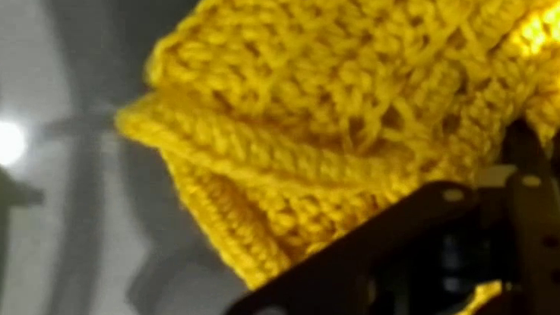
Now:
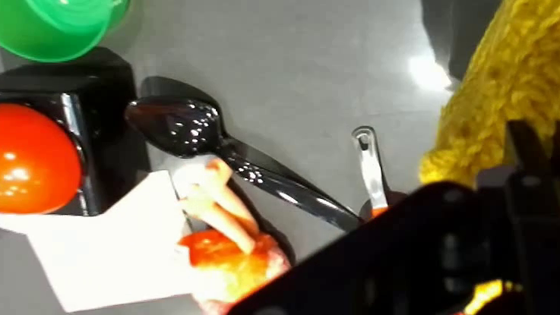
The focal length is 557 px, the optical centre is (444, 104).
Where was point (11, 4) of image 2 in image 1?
out of view
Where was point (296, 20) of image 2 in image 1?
hidden
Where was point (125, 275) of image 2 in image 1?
out of view
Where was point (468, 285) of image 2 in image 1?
on the gripper
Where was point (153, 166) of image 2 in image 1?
out of view
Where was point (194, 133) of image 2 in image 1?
out of view
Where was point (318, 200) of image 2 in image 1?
out of view
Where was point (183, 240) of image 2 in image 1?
out of view
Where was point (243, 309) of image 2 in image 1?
on the gripper
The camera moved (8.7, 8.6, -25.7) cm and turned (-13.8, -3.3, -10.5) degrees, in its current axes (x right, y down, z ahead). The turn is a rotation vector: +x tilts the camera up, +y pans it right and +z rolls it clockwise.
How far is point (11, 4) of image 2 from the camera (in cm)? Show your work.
In image 1: out of view, so can't triangulate
Estimated depth ≈ 45.3 cm
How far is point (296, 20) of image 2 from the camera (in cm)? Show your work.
In image 1: hidden, so can't triangulate
Estimated depth ≈ 45.8 cm
